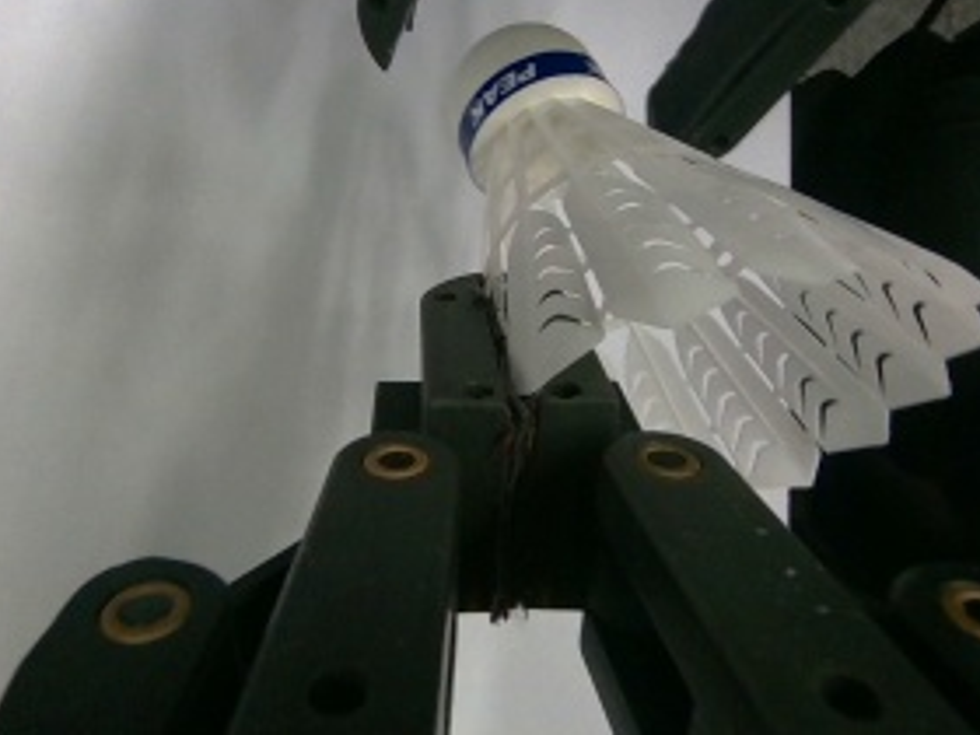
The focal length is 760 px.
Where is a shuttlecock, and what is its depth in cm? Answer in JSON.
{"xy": [652, 278], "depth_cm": 7.6}
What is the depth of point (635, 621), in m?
0.073
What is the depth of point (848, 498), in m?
0.222
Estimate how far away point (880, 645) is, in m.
0.052
